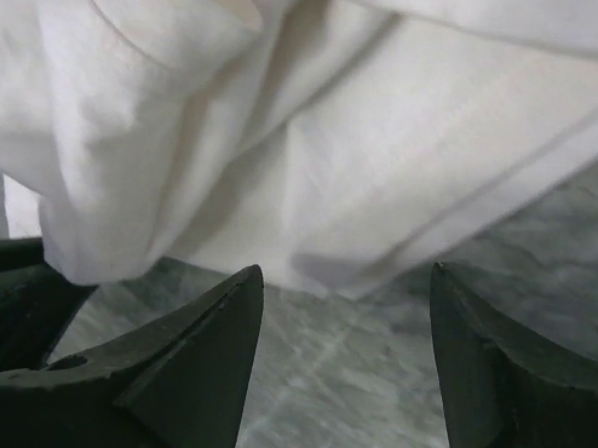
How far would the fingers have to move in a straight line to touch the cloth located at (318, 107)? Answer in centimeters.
5.6 centimetres
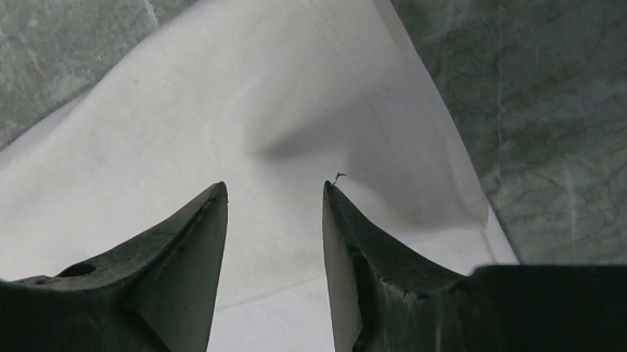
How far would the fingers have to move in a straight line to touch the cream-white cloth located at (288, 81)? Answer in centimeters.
4.0 centimetres
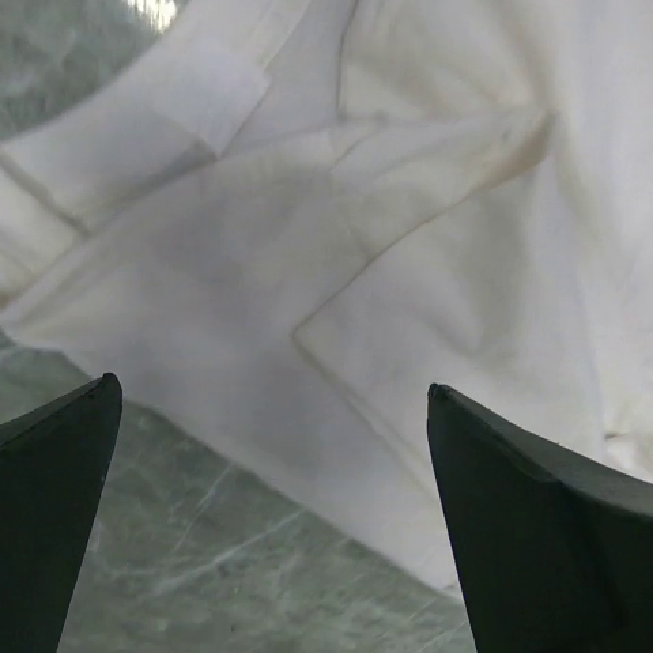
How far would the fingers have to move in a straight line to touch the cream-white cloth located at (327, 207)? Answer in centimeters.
7.6 centimetres
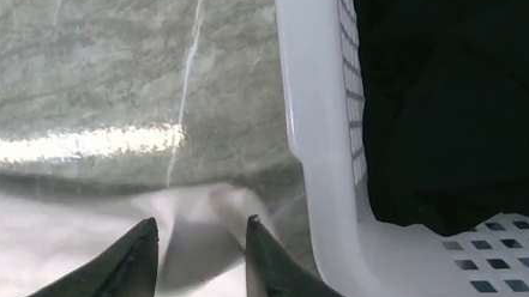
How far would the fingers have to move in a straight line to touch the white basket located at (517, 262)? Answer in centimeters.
10.9 centimetres
